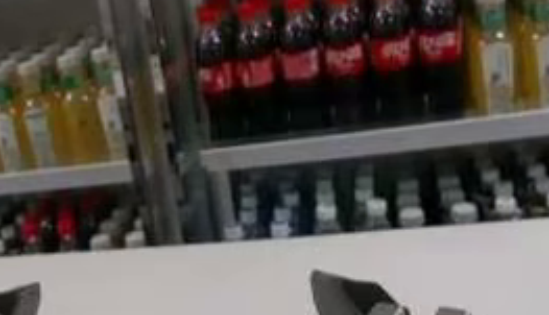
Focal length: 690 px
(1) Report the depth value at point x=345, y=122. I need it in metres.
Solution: 1.163 metres
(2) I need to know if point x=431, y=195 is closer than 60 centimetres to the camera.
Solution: No
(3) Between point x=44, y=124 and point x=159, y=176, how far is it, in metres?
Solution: 0.264 metres
